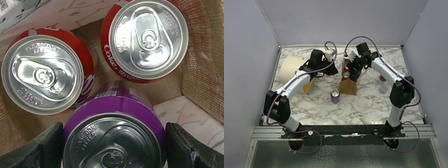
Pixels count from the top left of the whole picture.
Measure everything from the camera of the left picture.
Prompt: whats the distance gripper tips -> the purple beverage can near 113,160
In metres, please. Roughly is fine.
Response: 0.03 metres

